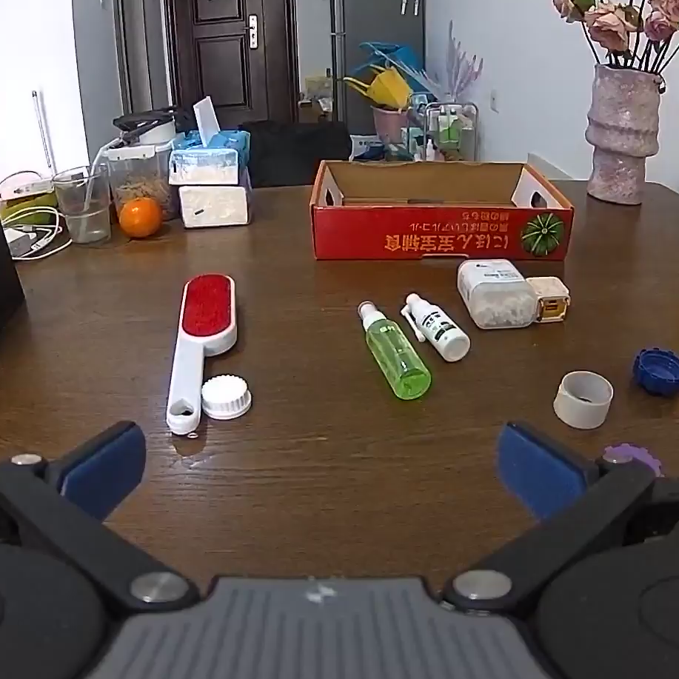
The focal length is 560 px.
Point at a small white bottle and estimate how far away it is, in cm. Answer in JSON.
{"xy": [437, 328], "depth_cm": 49.3}
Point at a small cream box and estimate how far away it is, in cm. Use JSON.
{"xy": [549, 301], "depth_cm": 52.6}
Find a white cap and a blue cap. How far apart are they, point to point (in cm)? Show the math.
White cap: at (226, 395), depth ~ 43.1 cm
Blue cap: at (661, 371), depth ~ 42.0 cm
Difference in the image plane ~ 37.6 cm
Depth difference = 43.1 - 42.0 = 1.1 cm
Total distance = sqrt(difference in the image plane**2 + depth difference**2) = sqrt(37.6**2 + 1.1**2) = 37.6 cm
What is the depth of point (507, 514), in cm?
32.9
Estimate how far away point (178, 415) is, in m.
0.416
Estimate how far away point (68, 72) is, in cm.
262.1
